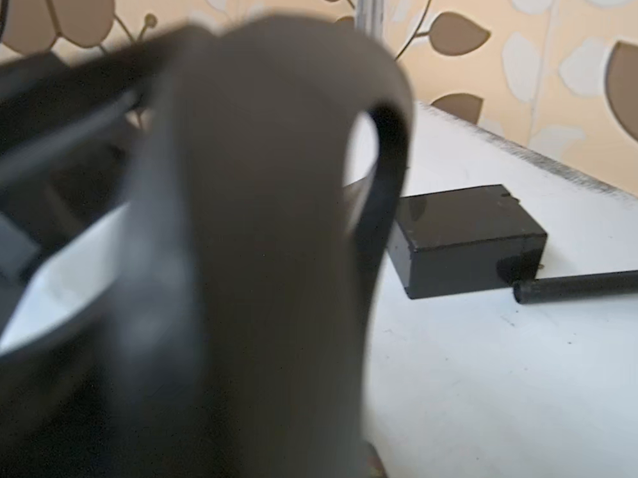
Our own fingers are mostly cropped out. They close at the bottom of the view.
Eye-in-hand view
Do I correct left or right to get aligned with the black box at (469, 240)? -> For the black box at (469, 240), it's right.
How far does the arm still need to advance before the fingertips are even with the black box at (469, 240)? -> I'd say 0.211 m.
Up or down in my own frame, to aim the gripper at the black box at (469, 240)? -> It's down in the gripper's frame.
